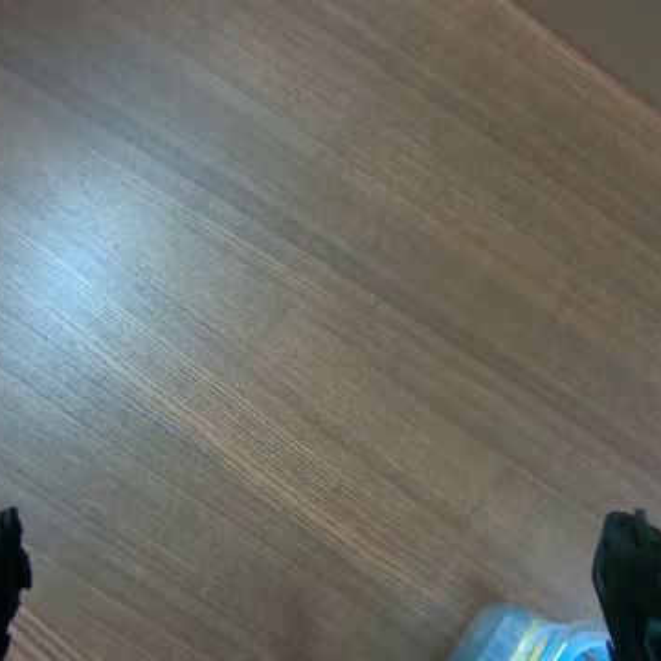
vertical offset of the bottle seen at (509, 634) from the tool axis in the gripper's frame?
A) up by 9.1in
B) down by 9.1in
B

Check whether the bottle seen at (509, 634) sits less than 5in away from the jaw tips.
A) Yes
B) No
B

